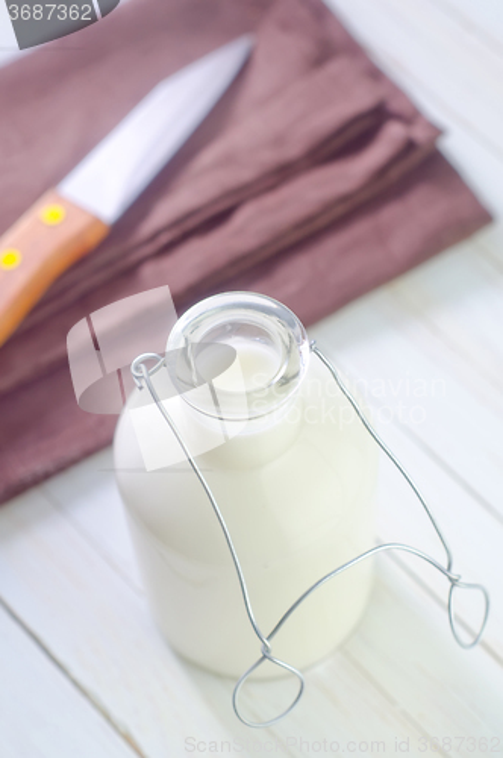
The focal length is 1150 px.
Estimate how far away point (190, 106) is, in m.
0.499
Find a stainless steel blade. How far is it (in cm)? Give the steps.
Position in the image: (152, 134)
Edge pixels: (81, 206), (250, 35)
Apparent size = sqrt((250 - 81)**2 + (206 - 35)**2) = 240 px
Physical size ~ 10.2 cm
Distance from the camera = focal length * physical size / apparent size = 1150 * 10.2 / 240 = 48.9 cm
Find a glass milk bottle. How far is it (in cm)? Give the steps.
Position in the image: (255, 487)
Edge pixels: (231, 293), (264, 675)
Apparent size = sqrt((264 - 231)**2 + (675 - 293)**2) = 383 px
Physical size ~ 11.9 cm
Distance from the camera = focal length * physical size / apparent size = 1150 * 11.9 / 383 = 35.7 cm
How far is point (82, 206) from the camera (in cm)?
47.1
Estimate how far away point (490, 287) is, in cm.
49.8
